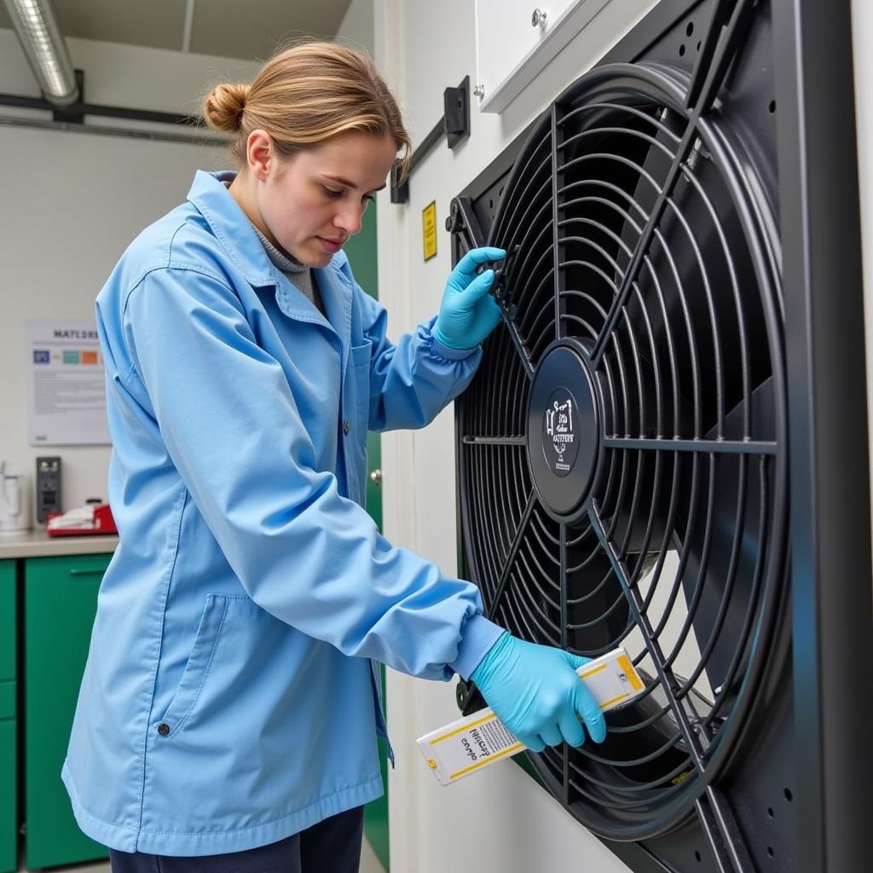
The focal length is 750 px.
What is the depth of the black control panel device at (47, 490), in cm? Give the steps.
Opposite edges: (45, 456), (45, 524)
True size ≈ 26.2 cm
Size in pixels = 524 - 456 = 68 px
Distance = focal length * true size / size in pixels = 750 * 26.2 / 68 = 289.0 cm
